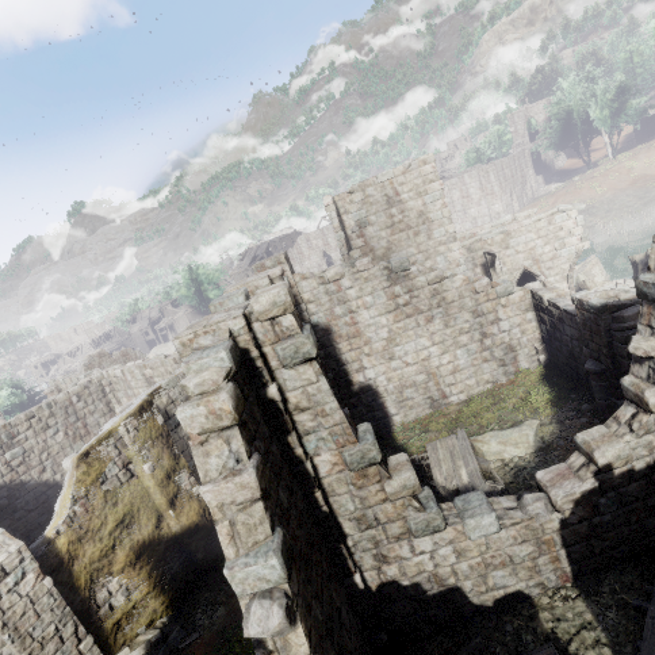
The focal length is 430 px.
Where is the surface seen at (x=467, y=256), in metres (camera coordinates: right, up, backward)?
(7.17, 3.61, -22.16)

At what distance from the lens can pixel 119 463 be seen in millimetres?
13205

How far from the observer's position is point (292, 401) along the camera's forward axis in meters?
8.06

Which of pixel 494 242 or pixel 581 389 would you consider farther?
pixel 494 242

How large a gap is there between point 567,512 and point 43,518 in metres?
21.7

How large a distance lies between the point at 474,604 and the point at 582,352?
361 inches

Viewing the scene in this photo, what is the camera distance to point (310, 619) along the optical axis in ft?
19.6

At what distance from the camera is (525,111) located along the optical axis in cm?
6641

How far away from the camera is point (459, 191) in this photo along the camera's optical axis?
46896mm

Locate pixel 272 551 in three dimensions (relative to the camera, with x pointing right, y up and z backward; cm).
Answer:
(-70, -288, -551)

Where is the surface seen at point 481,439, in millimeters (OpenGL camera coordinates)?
(5113, -3724, -14277)

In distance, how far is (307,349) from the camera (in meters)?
7.77

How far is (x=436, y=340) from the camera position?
56.9 ft

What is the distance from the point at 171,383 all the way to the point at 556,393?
13.6m

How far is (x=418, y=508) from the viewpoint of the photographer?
856 cm

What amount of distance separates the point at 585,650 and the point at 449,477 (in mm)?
5644

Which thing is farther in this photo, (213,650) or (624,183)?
(624,183)

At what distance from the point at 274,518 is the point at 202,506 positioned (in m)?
10.3

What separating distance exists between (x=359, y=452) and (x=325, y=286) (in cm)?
951

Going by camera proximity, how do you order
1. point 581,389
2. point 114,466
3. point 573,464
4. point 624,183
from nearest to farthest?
point 573,464, point 114,466, point 581,389, point 624,183

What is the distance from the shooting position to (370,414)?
1811 centimetres

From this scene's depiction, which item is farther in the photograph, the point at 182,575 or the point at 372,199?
the point at 372,199

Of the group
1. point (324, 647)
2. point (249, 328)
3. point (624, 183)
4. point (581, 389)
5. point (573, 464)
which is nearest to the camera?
point (324, 647)
